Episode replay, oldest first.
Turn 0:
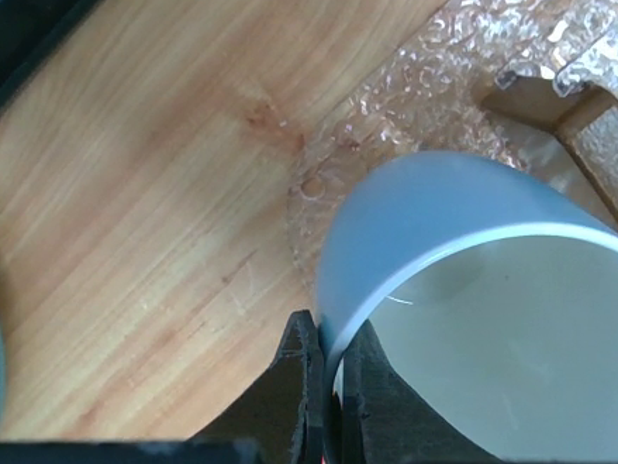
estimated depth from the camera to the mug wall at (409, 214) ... 5.1 in.
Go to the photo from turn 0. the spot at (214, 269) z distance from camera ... 10.2 in.
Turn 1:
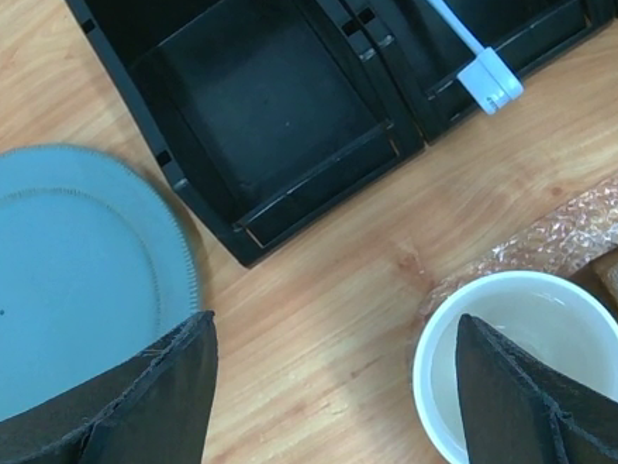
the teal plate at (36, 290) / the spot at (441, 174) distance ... 10.4 in.
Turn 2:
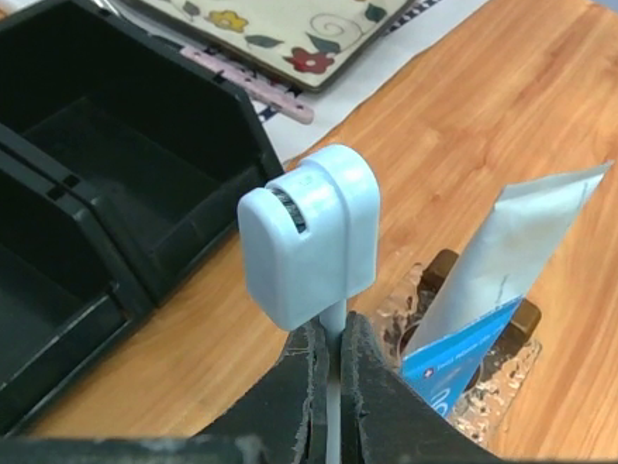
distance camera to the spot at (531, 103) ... 21.3 in.
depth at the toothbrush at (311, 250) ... 3.9 in.
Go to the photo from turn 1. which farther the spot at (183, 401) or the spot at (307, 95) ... The spot at (307, 95).
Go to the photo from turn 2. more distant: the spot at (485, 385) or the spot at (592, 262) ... The spot at (592, 262).
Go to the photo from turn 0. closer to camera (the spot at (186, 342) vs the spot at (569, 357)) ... The spot at (569, 357).
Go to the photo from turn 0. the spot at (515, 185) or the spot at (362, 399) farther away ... The spot at (515, 185).
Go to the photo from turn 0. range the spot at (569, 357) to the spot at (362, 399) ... 3.7 in.
